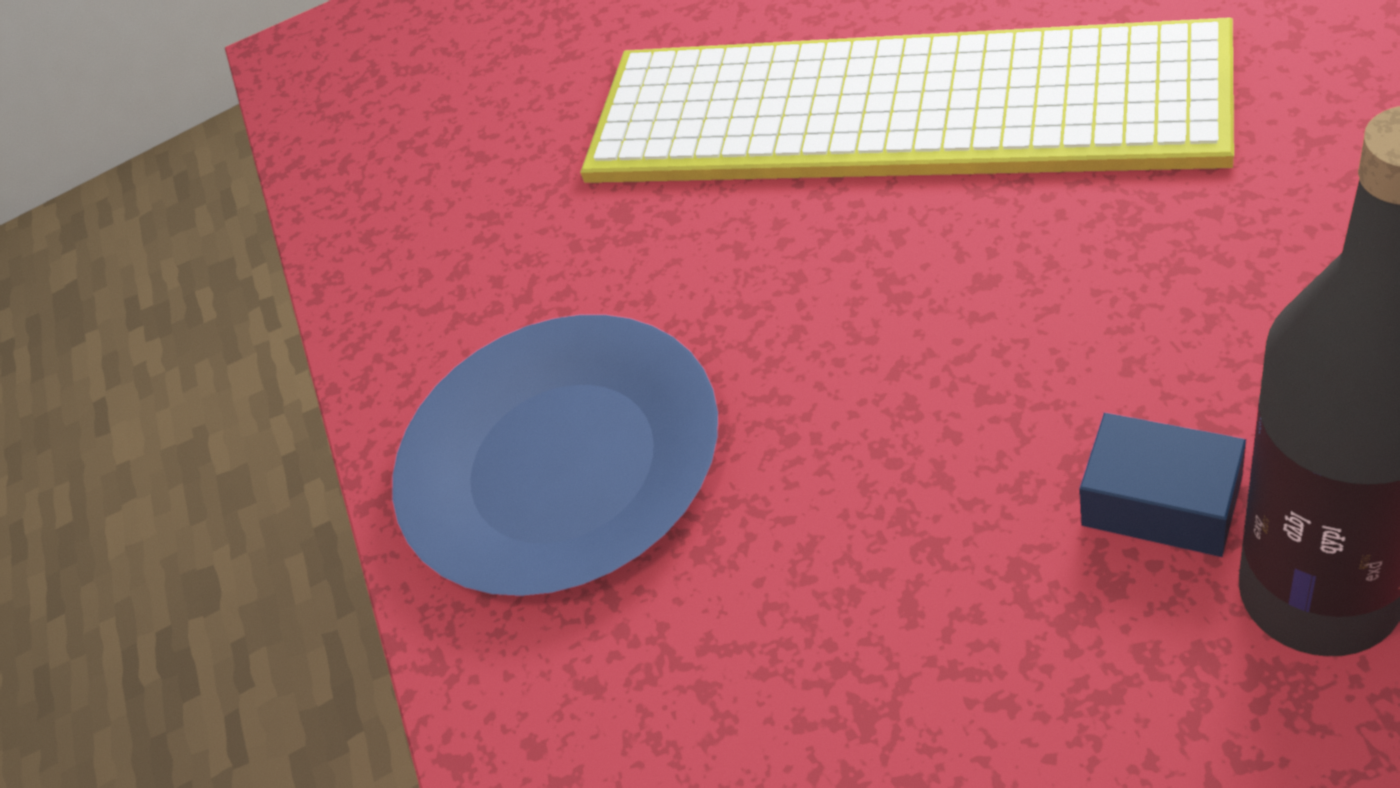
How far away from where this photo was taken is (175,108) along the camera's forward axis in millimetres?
2700

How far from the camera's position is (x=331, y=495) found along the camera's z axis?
2.08 m

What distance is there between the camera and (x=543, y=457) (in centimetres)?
85.7

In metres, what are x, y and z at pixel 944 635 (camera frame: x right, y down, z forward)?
(0.126, 0.125, 0.726)

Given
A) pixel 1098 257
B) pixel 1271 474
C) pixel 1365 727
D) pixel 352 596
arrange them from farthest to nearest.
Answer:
pixel 352 596
pixel 1098 257
pixel 1365 727
pixel 1271 474

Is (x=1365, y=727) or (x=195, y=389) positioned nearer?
(x=1365, y=727)

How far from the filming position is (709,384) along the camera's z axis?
33.01 inches

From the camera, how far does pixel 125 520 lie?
214.7 cm

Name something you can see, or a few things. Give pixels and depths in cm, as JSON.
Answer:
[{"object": "keyboard", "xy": [924, 105], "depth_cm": 94.7}, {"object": "plate", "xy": [555, 454], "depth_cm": 85.6}]

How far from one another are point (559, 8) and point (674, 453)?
48.2cm

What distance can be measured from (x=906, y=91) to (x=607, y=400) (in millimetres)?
303

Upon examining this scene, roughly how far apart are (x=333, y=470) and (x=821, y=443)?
143.3 cm

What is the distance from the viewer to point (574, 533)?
2.679 ft

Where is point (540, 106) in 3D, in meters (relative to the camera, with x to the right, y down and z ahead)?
(-0.122, -0.220, 1.073)

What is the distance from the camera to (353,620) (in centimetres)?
193.1

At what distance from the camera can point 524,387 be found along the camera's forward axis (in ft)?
2.92

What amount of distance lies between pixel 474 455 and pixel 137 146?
84.17 inches

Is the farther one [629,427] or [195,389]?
[195,389]
